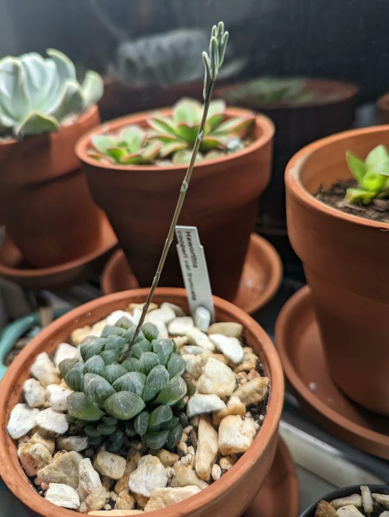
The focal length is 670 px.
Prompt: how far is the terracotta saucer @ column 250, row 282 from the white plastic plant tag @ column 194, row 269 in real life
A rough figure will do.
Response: Between the white plastic plant tag @ column 194, row 269 and the terracotta saucer @ column 250, row 282, the distance is 97 millimetres.

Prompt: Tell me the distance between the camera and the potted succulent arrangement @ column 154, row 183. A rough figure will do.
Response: The depth of the potted succulent arrangement @ column 154, row 183 is 305 millimetres.

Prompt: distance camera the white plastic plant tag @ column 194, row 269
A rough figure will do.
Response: The distance between the lens and the white plastic plant tag @ column 194, row 269 is 303 millimetres.

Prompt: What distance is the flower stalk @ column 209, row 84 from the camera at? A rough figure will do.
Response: The camera sees the flower stalk @ column 209, row 84 at a depth of 219 millimetres.

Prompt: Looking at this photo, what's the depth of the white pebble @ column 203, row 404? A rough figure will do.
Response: The distance from the camera to the white pebble @ column 203, row 404 is 266 millimetres.

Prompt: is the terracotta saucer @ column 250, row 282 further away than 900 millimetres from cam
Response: No.

